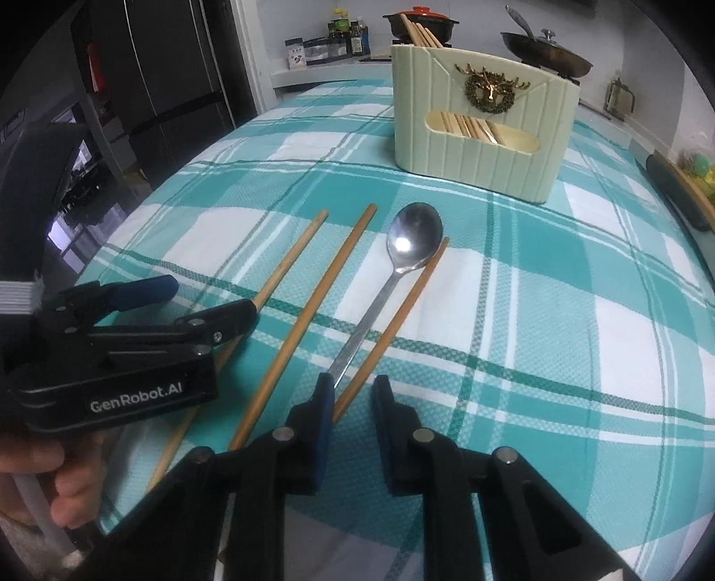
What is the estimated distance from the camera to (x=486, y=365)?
0.411ft

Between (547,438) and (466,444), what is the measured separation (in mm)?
46

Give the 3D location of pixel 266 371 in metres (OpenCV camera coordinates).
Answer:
(-0.045, 0.032, 0.136)

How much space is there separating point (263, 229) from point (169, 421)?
0.154 meters

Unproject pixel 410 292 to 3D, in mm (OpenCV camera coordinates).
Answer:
(33, -9, 154)

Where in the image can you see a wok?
(544, 54)

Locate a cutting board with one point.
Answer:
[679, 187]

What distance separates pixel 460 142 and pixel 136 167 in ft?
6.196

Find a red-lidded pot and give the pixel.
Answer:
(419, 18)

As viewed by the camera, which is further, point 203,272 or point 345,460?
point 203,272

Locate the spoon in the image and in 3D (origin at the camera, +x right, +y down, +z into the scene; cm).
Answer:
[413,237], at (3.7, -4.4, 16.1)

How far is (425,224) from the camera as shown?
158 mm

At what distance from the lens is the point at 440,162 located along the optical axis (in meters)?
0.209

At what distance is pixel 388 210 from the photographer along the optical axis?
200mm

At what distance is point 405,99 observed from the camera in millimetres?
173

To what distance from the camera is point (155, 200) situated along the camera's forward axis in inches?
10.97

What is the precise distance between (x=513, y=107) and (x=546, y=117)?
29mm

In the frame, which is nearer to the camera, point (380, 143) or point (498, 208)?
point (498, 208)

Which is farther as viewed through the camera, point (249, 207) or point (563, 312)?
point (249, 207)

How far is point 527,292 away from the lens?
0.485ft

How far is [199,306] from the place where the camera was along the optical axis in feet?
0.543
